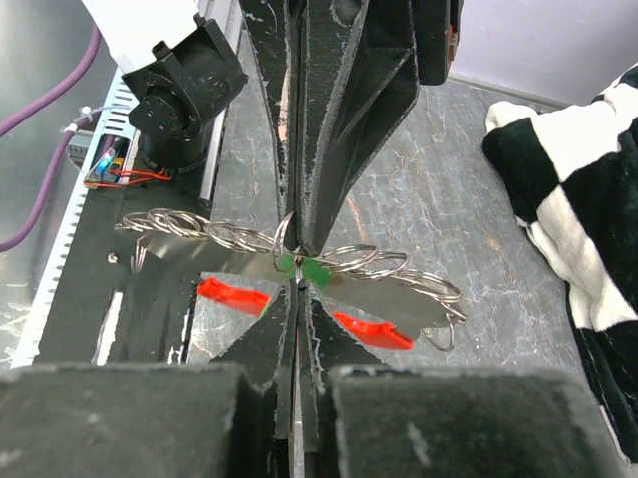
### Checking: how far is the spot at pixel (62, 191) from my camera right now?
15.7 inches

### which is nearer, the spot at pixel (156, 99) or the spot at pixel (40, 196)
the spot at pixel (156, 99)

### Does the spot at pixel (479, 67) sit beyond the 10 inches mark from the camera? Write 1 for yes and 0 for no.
1

